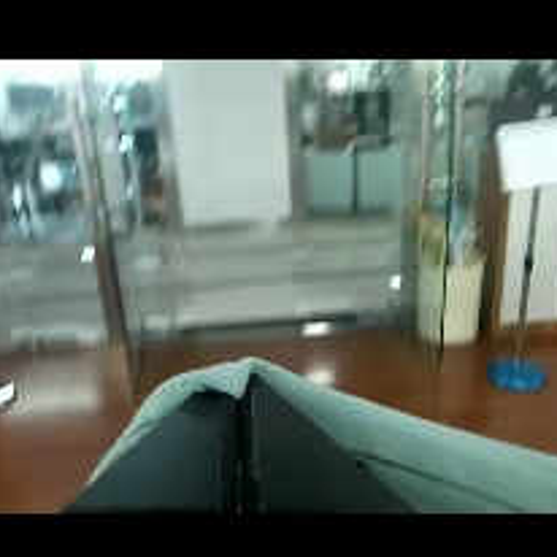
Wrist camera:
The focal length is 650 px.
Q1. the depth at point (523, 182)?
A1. From where the picture was taken, point (523, 182) is about 1198 millimetres away.

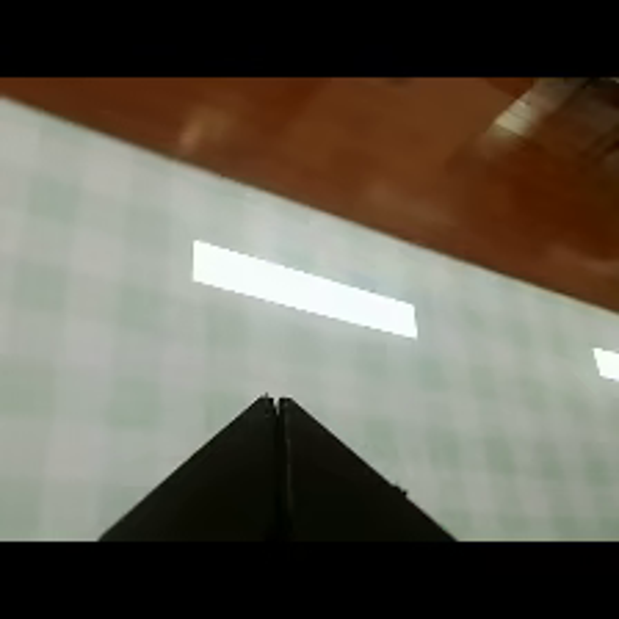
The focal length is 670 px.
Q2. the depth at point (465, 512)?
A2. From where the picture was taken, point (465, 512) is about 617 millimetres away.

